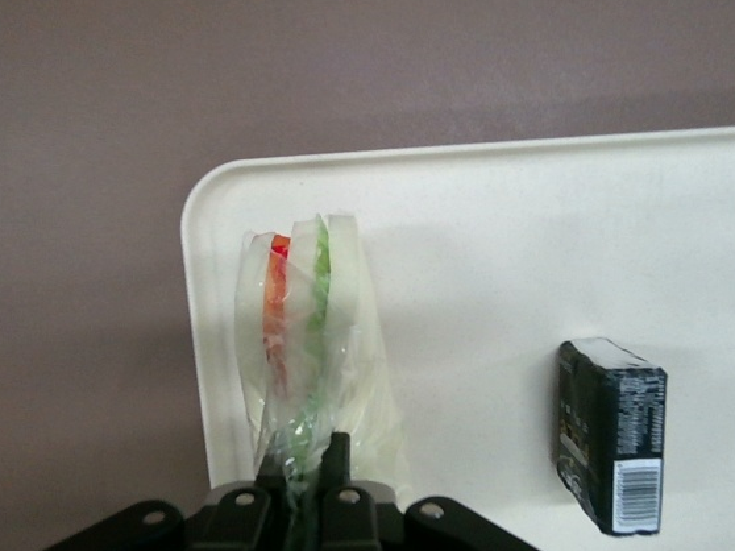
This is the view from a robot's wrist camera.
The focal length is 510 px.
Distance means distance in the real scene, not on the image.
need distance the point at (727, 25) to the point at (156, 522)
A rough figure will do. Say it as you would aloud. Thirty centimetres.
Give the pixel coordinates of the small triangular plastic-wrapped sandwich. (300, 347)
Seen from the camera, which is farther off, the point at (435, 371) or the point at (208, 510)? The point at (435, 371).
